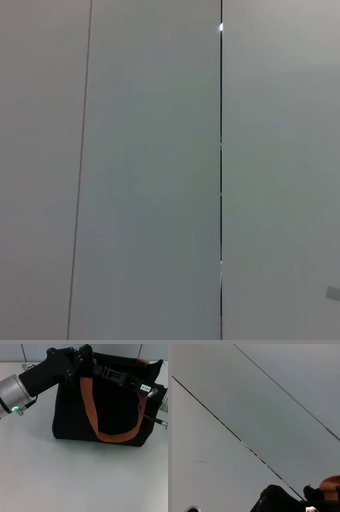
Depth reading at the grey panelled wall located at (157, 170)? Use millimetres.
around 663 mm
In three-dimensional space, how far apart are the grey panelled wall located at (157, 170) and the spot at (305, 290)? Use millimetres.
around 334 mm
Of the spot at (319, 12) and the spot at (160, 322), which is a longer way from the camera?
the spot at (319, 12)
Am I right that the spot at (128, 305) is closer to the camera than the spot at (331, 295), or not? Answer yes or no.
yes
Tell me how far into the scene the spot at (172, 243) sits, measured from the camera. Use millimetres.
around 684 mm
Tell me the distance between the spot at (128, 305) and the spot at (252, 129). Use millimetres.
around 431 mm
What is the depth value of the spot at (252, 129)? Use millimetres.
around 849 mm
